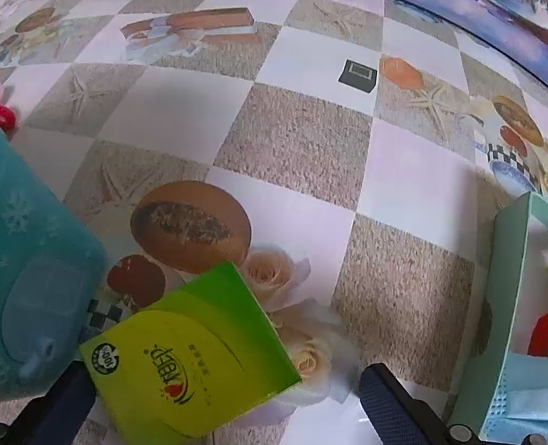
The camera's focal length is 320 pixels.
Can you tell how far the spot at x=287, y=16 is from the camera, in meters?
0.196 m
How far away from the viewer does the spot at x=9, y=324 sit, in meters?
0.059 m
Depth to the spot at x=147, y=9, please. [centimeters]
19.9 cm
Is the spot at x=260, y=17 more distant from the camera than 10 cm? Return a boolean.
true
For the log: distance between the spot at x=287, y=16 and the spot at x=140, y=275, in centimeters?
19.8 cm
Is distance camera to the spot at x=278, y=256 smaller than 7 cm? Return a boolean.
false
